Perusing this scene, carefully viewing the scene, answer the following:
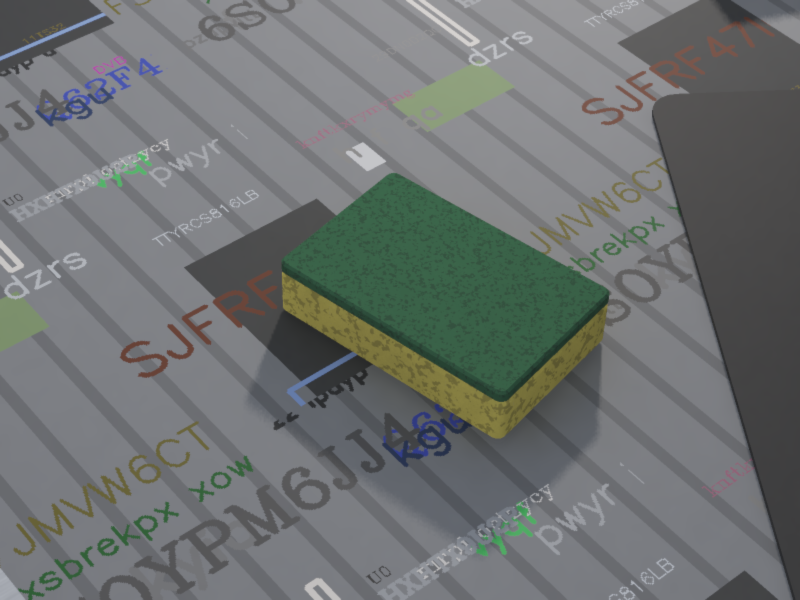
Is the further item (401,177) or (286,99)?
(286,99)

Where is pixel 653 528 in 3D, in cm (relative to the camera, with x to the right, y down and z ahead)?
(9.2, 8.3, 63.9)

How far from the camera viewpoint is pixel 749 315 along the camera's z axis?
0.713 metres

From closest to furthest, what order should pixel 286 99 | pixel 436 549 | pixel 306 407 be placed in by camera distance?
pixel 436 549 → pixel 306 407 → pixel 286 99

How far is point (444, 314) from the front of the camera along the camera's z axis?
2.213ft

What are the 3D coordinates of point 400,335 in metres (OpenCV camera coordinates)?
(0.000, 0.013, 0.667)

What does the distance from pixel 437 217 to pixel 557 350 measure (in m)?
0.082

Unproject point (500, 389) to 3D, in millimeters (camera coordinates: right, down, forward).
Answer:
(37, 33, 648)

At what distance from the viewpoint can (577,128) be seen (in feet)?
2.619

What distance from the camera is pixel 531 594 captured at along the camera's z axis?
0.618 m

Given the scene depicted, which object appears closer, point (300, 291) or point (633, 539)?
point (633, 539)

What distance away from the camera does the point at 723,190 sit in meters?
0.767

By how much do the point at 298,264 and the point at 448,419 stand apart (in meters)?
0.086

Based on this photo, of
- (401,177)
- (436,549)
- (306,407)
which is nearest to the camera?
(436,549)

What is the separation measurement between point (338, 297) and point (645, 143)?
0.616 ft

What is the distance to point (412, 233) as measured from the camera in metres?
0.706

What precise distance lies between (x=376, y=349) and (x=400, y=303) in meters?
0.021

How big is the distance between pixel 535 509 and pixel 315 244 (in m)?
0.141

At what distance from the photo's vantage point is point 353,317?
68.2cm

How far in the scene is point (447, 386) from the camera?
0.666 meters

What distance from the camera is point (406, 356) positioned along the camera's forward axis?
0.672 metres

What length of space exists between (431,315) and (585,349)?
6.5cm

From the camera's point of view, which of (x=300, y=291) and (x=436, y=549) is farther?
(x=300, y=291)
